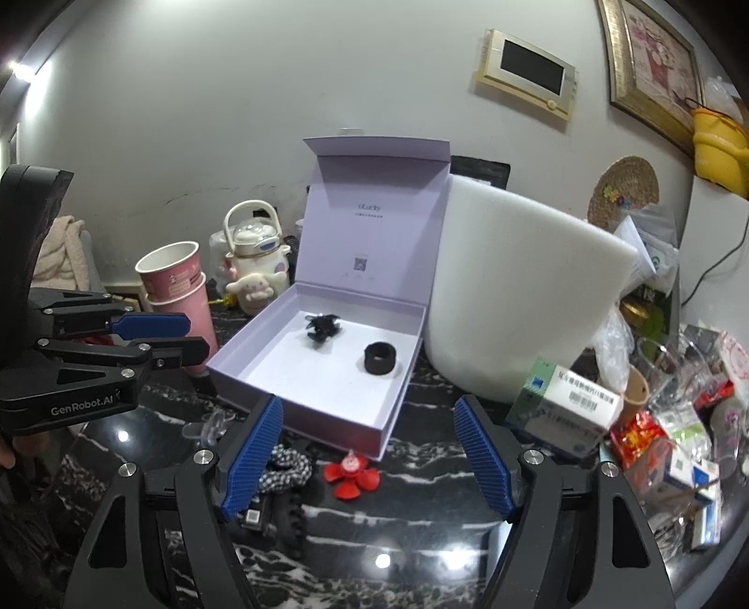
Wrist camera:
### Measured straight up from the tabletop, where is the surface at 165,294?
5.7 inches

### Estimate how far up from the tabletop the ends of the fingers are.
6.9 inches

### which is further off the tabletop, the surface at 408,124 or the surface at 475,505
the surface at 408,124

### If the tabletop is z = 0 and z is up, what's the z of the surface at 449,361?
1.1 inches

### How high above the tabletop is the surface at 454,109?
14.9 inches

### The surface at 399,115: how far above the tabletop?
13.8 inches

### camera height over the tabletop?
11.0 inches

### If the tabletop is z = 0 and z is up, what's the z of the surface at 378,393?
0.0 inches

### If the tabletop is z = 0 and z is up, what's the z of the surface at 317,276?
2.9 inches

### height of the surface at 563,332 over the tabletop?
5.1 inches

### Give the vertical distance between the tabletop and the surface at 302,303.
0.9 inches

